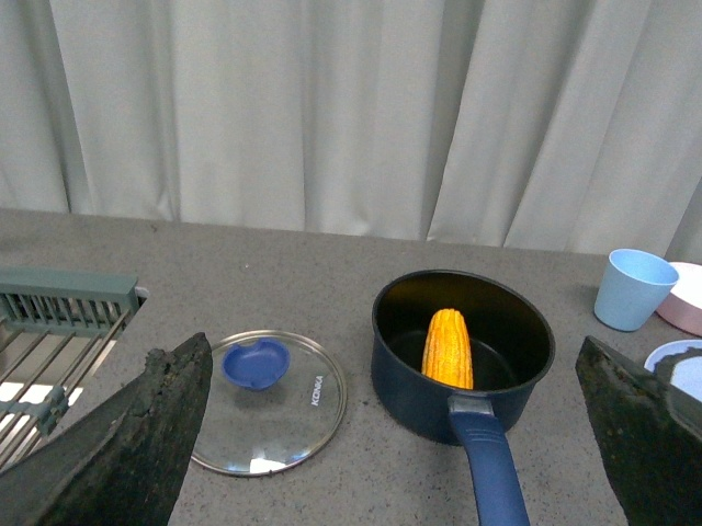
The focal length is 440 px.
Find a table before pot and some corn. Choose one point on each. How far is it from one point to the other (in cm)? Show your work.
Table before pot: pixel (223, 282), depth ≈ 58.7 cm
Corn: pixel (446, 364), depth ≈ 39.9 cm
Gap in the image plane ≈ 26.7 cm
Depth gap = 58.7 − 39.9 = 18.8 cm
Total distance = √(gap in the image plane² + depth gap²) = √(26.7² + 18.8²) = 32.7 cm
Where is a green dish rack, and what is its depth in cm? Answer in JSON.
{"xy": [64, 318], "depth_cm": 59.2}
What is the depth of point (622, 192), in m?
0.652
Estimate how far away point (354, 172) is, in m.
0.652
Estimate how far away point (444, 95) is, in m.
0.588
